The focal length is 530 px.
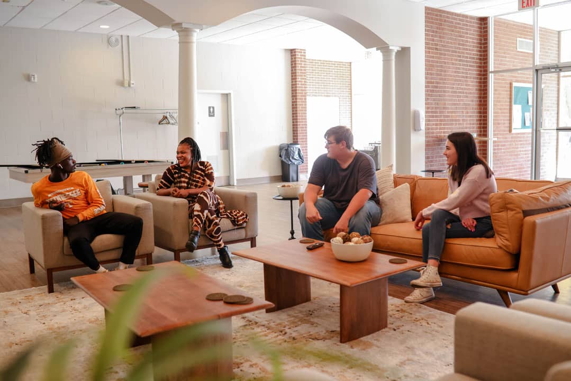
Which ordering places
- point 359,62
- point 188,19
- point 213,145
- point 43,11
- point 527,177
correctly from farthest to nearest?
point 359,62, point 213,145, point 527,177, point 43,11, point 188,19

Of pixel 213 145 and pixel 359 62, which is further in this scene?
pixel 359 62

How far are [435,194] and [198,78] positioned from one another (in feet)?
23.3

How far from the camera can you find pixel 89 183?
13.5 ft

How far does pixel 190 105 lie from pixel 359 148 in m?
7.61

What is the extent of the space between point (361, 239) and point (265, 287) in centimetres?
72

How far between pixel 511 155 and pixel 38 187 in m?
7.57

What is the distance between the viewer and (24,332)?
3051 mm

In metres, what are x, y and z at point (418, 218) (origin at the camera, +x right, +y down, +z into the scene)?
(0.95, 0.20, 3.77)

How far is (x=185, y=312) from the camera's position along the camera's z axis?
229 centimetres

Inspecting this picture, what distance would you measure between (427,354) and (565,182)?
1.68 metres

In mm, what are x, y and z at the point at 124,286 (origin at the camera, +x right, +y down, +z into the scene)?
(-816, 486, 2684)

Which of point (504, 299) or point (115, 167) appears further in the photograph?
point (115, 167)

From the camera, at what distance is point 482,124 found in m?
9.18

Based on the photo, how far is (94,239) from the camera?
13.0 ft

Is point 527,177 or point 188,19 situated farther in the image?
point 527,177

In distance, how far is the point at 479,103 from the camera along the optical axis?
9109mm

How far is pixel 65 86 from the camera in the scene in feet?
29.1

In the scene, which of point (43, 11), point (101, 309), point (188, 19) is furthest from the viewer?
point (43, 11)

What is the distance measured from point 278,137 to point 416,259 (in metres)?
8.24

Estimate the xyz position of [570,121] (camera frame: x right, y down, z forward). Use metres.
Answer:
(4.26, -1.02, 7.93)

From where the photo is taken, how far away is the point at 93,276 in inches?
117

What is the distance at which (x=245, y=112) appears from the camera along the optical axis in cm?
1112
